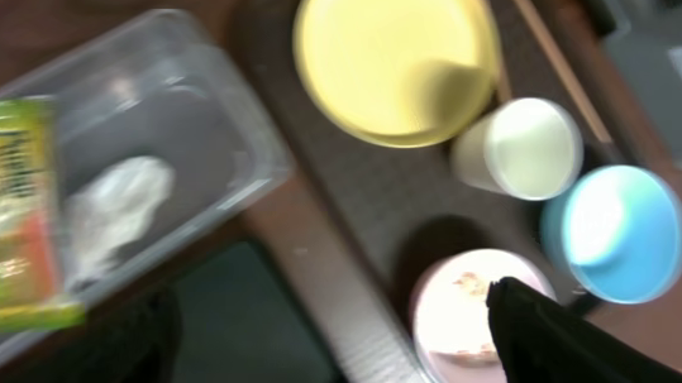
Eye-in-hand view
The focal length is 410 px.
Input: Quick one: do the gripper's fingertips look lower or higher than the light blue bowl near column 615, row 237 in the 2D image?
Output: In the 2D image, the gripper's fingertips appear lower than the light blue bowl near column 615, row 237.
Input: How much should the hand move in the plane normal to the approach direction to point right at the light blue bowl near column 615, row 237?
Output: In the tool frame, pointing the fingers straight at the light blue bowl near column 615, row 237 calls for a shift of 27.8 centimeters right and 17.4 centimeters down.
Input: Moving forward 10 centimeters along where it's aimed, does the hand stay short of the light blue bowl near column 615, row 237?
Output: Yes.
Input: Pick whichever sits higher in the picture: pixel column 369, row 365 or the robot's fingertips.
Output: The robot's fingertips are higher in the picture.
